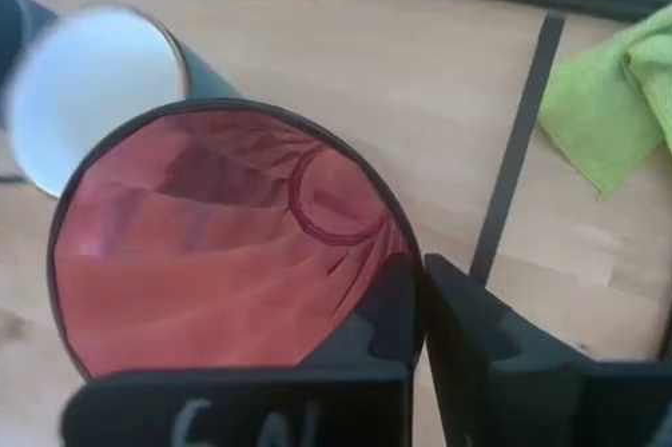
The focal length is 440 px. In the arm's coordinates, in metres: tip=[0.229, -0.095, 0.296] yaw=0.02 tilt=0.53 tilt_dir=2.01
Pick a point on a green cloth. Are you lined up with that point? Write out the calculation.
Green cloth: pixel (657, 100)
Spot straight below the gripper: (465, 266)
Gap right in the picture ≈ 0.162 m
Gap up in the picture ≈ 0.139 m
Picture right, in the arm's axes = (cos(yaw), sin(yaw)) = (cos(0.02), sin(0.02)) = (1.000, 0.020)
Picture up, in the arm's axes = (-sin(yaw), cos(yaw)) = (-0.020, 1.000)
Move = gap right · picture right + gap up · picture up = 0.162 · (1.000, 0.020) + 0.139 · (-0.020, 1.000) = (0.159, 0.142) m
New position = tip + move = (0.229, -0.095) + (0.159, 0.142) = (0.388, 0.047) m
Distance to move = √(0.159² + 0.142²) = 0.213 m
Lined up (within 0.02 m)? 0.213 ≥ 0.02, so no
